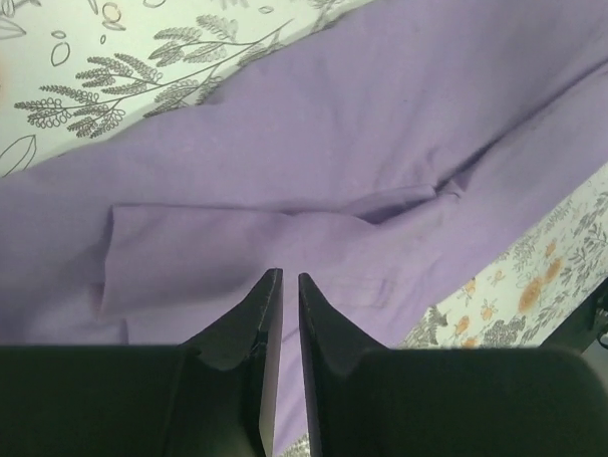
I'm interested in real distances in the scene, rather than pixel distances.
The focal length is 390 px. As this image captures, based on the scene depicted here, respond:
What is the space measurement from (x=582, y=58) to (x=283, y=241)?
302 millimetres

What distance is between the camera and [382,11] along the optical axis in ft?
0.653

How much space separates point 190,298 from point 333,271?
8.2cm

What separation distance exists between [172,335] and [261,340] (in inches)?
4.36

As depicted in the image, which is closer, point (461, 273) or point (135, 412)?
point (135, 412)

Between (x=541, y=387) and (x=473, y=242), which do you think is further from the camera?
(x=473, y=242)

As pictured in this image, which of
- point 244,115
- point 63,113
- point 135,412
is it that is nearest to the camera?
point 135,412

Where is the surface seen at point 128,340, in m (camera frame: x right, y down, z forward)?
(-0.079, 0.051, 0.174)

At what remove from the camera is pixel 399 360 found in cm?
3.3

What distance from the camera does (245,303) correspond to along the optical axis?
10.7cm

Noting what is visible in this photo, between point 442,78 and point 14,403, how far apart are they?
258mm

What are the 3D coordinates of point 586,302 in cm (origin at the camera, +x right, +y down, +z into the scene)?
(38.1, 10.0, 53.7)

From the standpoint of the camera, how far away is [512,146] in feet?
0.983

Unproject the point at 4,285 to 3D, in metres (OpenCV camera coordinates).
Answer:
(-0.112, 0.021, 0.142)

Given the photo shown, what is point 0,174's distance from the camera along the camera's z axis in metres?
0.136

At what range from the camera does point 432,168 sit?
0.839 feet

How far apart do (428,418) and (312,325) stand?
0.062 meters

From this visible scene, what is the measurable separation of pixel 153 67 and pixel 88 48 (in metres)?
0.023

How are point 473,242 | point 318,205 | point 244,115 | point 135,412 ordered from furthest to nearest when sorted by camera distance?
point 473,242
point 318,205
point 244,115
point 135,412

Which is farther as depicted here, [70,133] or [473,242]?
[473,242]

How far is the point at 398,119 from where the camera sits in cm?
22.8

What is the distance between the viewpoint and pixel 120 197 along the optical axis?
0.152 metres

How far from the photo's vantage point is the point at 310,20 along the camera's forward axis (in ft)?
0.598
